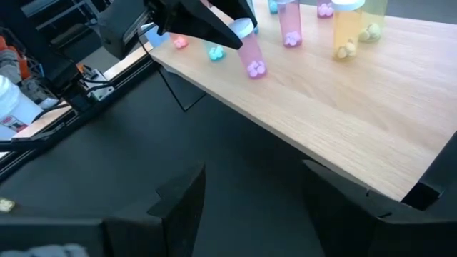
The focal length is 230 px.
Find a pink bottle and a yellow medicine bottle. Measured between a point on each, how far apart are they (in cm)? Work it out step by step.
Pink bottle: at (241, 26), depth: about 22.5 cm
Yellow medicine bottle: at (350, 27), depth: about 21.1 cm
Difference in the image plane: about 10.0 cm
Depth difference = 22.5 - 21.1 = 1.4 cm
Straight-line distance = sqrt(difference in the image plane^2 + depth difference^2) = sqrt(10.0^2 + 1.4^2) = 10.1 cm
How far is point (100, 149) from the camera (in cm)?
50.3
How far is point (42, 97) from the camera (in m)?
2.22
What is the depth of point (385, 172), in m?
0.16
